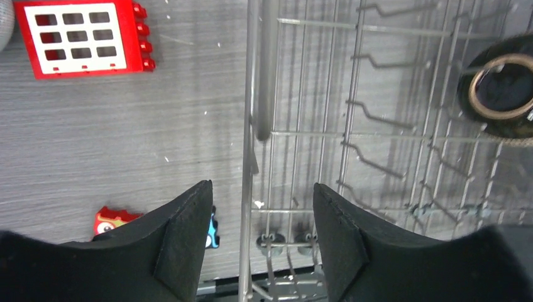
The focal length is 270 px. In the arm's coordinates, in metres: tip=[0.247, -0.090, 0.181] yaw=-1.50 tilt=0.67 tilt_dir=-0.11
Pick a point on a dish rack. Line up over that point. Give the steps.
Dish rack: at (357, 63)
Spot straight below the gripper: (243, 137)
Offset right in the picture: about 0.130 m
Offset up in the picture: about 0.083 m
Picture right, in the arm's axes = (cos(yaw), sin(yaw)) = (cos(-1.50), sin(-1.50)) = (0.071, -0.997)
Picture up, in the arm's axes = (-sin(yaw), cos(yaw)) = (0.997, 0.071)
Move = offset right * picture right + offset up * picture up = 0.130 * (0.071, -0.997) + 0.083 * (0.997, 0.071) = (0.092, -0.124) m
Target = tip + move = (0.247, -0.090) + (0.092, -0.124) = (0.339, -0.214) m
Length of the move = sqrt(0.092^2 + (-0.124)^2) = 0.154 m
Already lined up (within 0.02 m)? 0.154 >= 0.02, so no
